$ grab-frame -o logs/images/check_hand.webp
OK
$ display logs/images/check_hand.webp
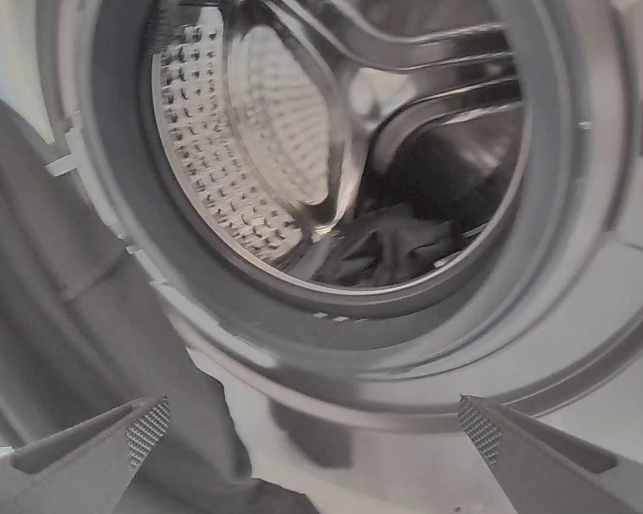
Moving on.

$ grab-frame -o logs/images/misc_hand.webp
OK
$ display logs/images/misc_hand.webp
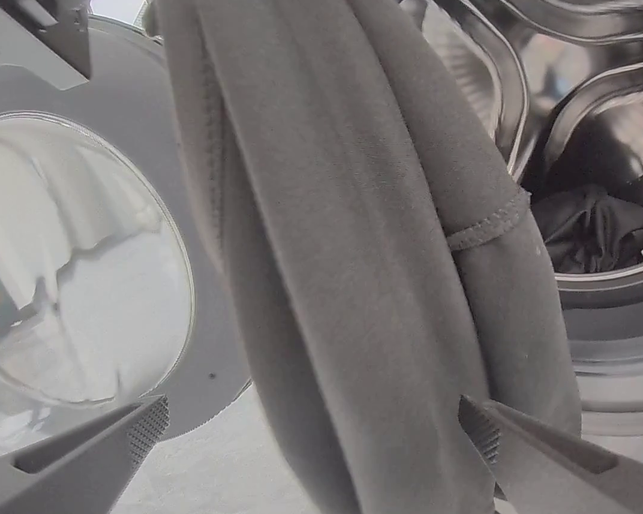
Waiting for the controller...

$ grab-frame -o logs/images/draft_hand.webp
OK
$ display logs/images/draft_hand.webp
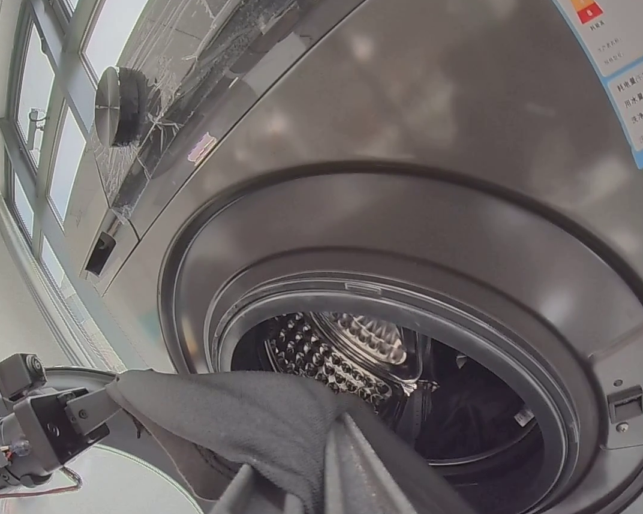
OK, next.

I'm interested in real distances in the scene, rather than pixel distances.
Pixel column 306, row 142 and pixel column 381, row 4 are seven centimetres apart.
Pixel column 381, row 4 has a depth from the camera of ten centimetres.
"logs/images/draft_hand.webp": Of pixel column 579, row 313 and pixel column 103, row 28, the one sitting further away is pixel column 103, row 28.
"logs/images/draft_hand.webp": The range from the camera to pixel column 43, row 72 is one hundred thirty-three centimetres.
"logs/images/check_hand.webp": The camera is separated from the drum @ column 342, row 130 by forty-two centimetres.
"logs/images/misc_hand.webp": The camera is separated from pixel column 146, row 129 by twenty centimetres.
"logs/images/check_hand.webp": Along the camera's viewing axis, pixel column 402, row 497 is thirty-three centimetres out.
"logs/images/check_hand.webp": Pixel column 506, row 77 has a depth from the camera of thirty-one centimetres.
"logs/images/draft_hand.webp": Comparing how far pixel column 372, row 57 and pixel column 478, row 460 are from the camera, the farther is pixel column 478, row 460.
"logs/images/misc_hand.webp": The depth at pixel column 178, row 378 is twenty-seven centimetres.
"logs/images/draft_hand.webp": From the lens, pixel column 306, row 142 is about fifteen centimetres away.
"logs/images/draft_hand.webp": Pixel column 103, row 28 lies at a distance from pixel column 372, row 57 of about one hundred sixty-nine centimetres.
